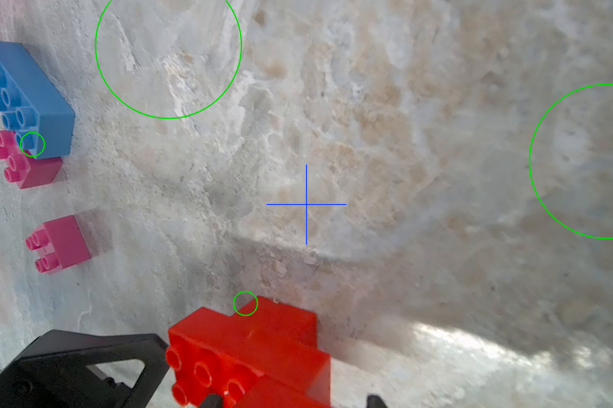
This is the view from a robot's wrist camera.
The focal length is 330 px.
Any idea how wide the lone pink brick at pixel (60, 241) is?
I'd estimate 32 millimeters.
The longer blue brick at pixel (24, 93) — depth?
Approximately 182 millimeters.
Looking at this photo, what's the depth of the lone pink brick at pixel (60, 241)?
Approximately 222 millimeters.
